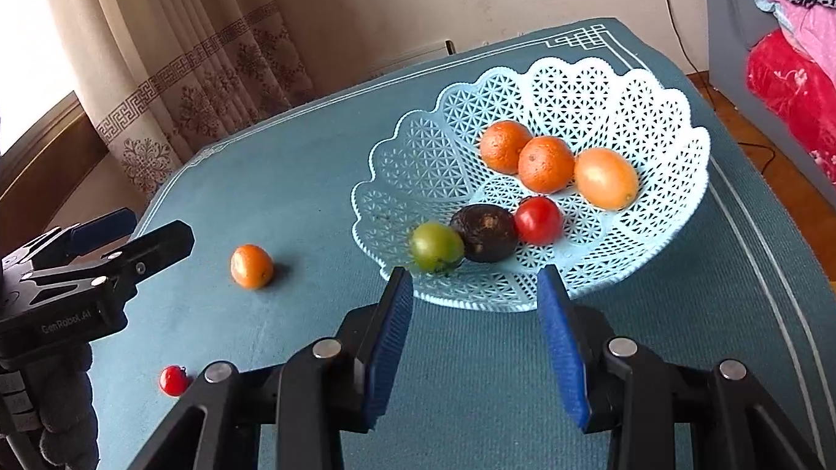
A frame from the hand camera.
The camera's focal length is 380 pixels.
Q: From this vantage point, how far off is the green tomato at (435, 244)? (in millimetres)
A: About 197 millimetres
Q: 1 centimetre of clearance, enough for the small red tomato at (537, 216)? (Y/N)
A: N
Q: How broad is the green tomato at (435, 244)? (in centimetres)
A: About 2.9 centimetres
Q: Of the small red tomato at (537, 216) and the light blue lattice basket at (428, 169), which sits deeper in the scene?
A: The light blue lattice basket
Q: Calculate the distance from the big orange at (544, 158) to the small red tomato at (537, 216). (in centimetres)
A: About 4.1 centimetres
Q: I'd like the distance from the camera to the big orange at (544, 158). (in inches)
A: About 9.2 inches
